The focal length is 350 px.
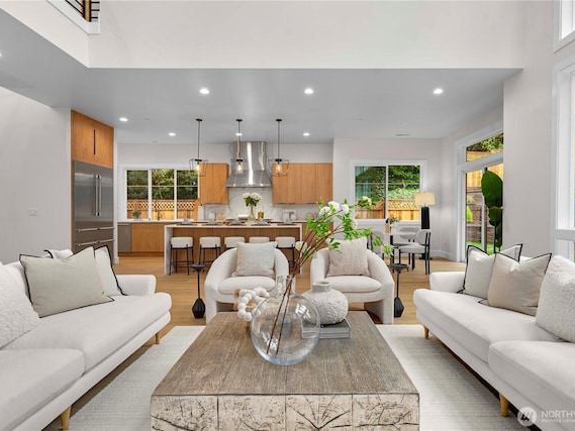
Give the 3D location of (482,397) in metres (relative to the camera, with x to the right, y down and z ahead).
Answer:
(1.19, 1.11, 2.13)

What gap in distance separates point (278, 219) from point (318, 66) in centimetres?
530

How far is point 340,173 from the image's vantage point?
27.8 feet

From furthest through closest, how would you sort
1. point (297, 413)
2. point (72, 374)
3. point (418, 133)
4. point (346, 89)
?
point (418, 133), point (346, 89), point (72, 374), point (297, 413)

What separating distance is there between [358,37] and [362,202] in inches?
136

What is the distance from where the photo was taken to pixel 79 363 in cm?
182

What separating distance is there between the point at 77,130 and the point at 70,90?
123cm

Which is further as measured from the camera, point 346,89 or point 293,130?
point 293,130

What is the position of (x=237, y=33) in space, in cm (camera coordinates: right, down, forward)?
(-62, -228, 437)

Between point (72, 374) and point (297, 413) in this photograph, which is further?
point (72, 374)

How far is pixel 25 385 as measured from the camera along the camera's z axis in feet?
4.85

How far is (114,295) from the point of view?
2922 millimetres

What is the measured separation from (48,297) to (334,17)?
4269 millimetres

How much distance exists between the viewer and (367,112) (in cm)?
631

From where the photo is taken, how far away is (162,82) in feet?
15.9

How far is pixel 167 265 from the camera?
6329 mm

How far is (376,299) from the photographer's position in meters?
3.45

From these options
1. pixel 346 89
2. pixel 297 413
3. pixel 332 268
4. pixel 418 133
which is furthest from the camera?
pixel 418 133

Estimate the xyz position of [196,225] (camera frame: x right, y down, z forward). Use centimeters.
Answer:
(-175, 19, 673)

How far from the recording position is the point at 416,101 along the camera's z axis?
18.7ft

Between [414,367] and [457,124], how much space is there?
608 cm

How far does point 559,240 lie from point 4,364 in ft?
15.7

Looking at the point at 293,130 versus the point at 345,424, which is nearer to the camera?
the point at 345,424
